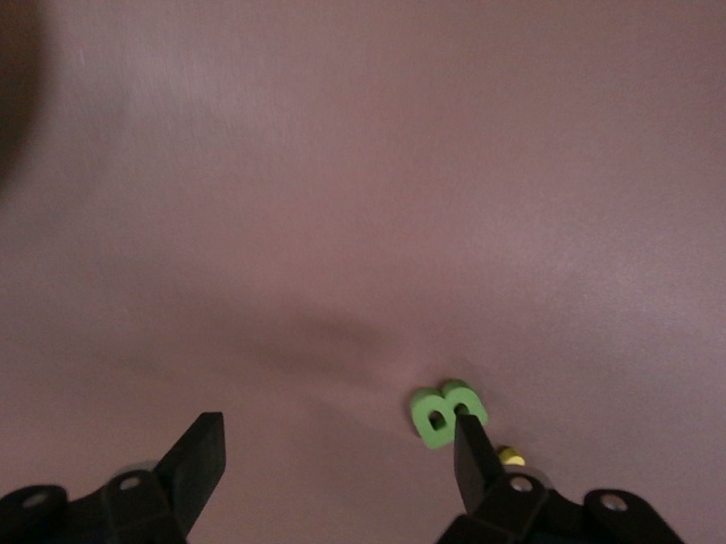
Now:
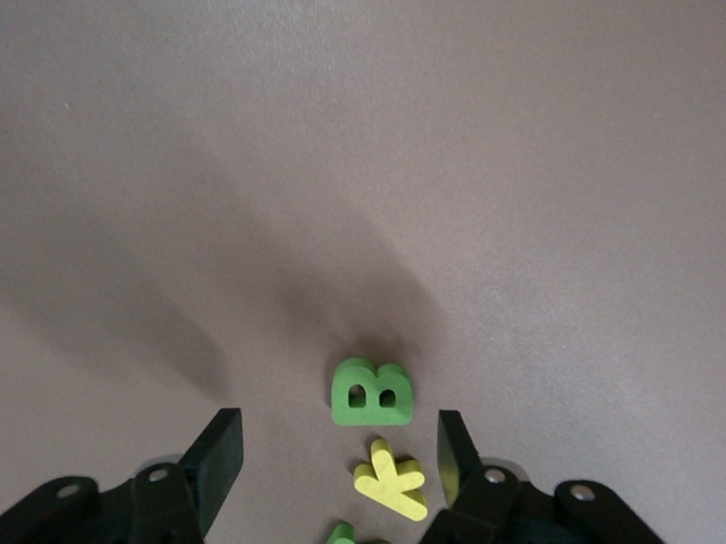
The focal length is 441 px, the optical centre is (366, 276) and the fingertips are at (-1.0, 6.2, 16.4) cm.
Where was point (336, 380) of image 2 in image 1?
[413, 414]
